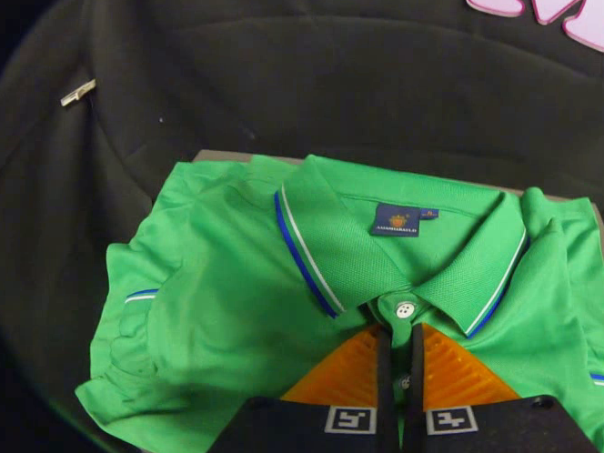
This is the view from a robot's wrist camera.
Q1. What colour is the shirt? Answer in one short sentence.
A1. The shirt is green.

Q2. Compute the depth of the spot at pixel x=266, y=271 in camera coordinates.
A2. 18.7 centimetres

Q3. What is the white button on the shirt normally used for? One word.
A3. Fastening

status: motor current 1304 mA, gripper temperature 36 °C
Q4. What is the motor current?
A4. It is 1304 mA.

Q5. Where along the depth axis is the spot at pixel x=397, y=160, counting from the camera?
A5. 68.6 centimetres

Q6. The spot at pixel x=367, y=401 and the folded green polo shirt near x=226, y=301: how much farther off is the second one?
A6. 10.1 centimetres

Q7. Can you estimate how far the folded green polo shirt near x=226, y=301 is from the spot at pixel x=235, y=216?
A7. 7.1 centimetres

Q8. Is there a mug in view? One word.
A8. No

